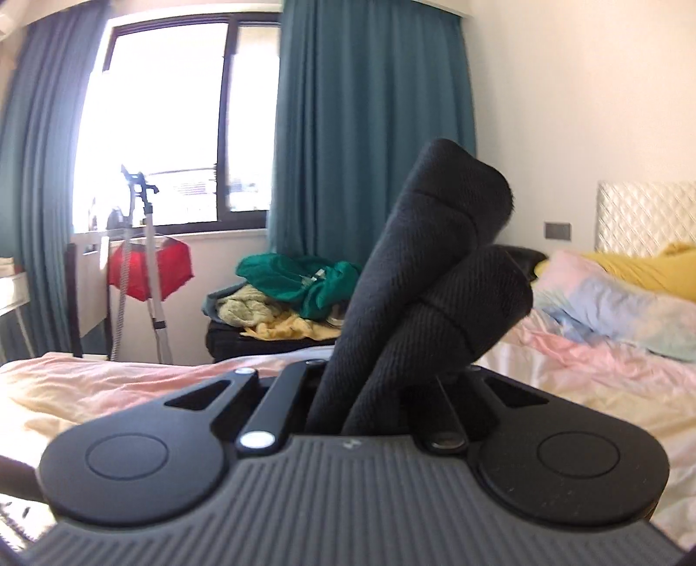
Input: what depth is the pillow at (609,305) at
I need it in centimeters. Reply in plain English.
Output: In this image, the depth of the pillow at (609,305) is roughly 68.6 cm.
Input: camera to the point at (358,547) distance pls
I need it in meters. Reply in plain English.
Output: The point at (358,547) has a depth from the camera of 0.033 m.
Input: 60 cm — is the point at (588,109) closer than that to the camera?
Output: No.
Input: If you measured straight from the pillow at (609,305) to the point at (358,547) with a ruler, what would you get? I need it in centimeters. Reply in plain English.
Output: The straight-line distance between the pillow at (609,305) and the point at (358,547) is 96.0 cm.
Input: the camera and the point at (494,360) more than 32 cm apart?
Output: Yes.
